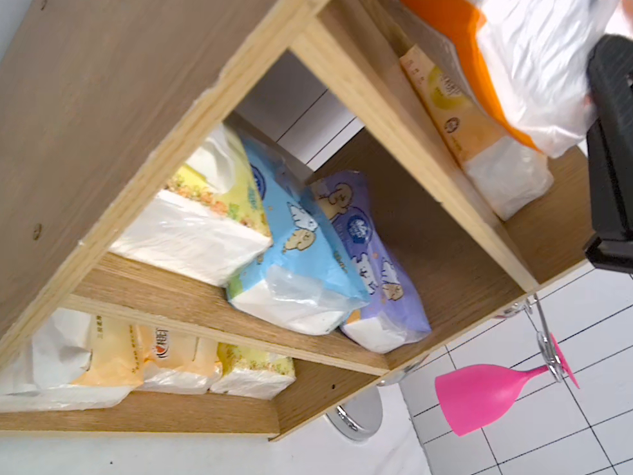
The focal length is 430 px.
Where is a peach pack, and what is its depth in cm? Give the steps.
Position in the image: (470, 130)
Opposite edges: (407, 50), (532, 200)
Span in pixels = √((532 − 407)² + (200 − 50)²) = 195 px
Physical span ≈ 14.9 cm
Depth = focal length × physical span ÷ span in pixels = 430 × 14.9 ÷ 195 = 32.9 cm
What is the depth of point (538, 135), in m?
0.179
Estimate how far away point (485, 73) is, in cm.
15.6
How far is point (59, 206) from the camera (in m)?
0.197
